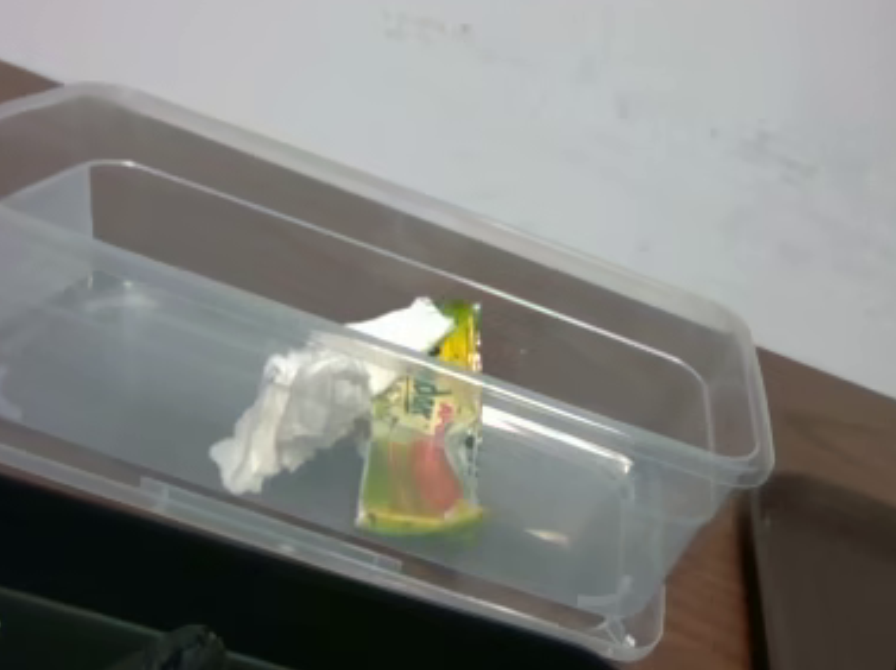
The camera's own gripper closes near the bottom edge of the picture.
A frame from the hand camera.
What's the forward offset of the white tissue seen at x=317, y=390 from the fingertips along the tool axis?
Estimated 0.167 m.
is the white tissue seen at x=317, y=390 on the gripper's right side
no
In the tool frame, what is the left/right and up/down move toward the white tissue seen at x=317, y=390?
Move 0.084 m left and 0.043 m down.
